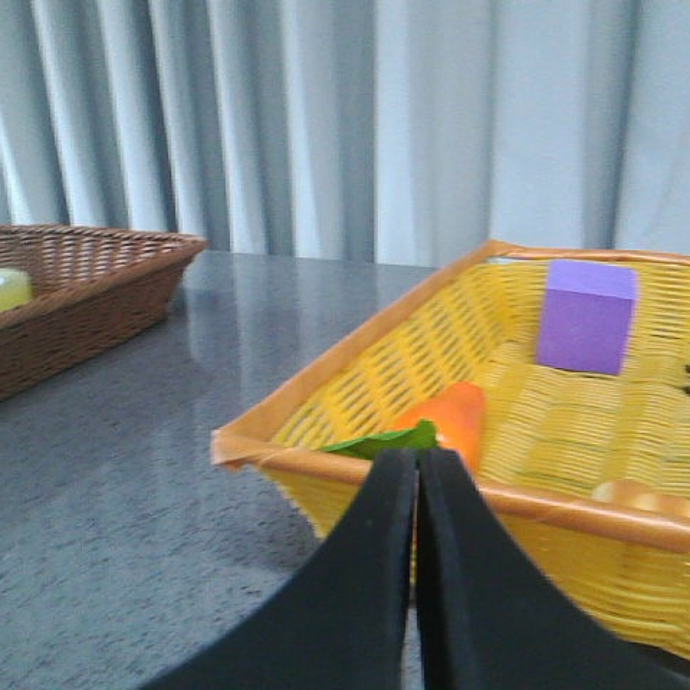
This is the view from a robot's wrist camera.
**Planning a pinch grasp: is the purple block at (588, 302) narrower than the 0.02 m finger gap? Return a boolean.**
false

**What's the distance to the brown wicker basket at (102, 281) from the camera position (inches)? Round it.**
20 in from the camera.

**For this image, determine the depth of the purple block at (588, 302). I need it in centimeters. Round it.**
Depth: 47 cm.

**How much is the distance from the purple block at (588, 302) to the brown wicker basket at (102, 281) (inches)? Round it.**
approx 13 in

